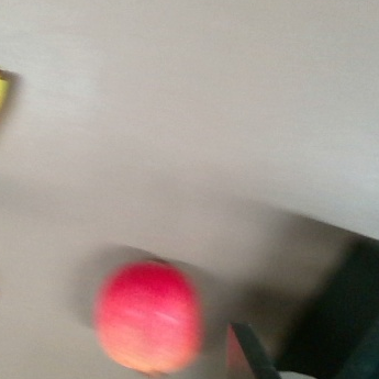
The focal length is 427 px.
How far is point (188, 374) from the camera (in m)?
0.359
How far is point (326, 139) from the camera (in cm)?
32.7
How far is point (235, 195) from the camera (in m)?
0.338
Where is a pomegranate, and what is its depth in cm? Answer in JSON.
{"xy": [147, 316], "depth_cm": 28.3}
